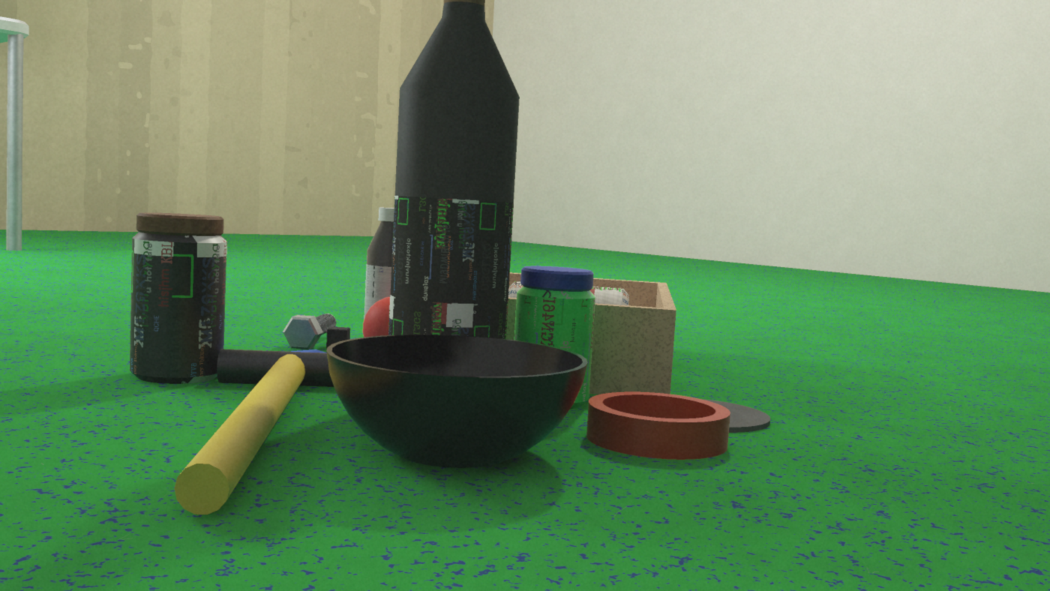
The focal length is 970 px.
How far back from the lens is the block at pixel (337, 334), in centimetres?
Around 96.3 centimeters.
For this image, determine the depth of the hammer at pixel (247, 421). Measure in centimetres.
54.4 centimeters, roughly.
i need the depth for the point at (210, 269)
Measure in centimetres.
About 75.6 centimeters.
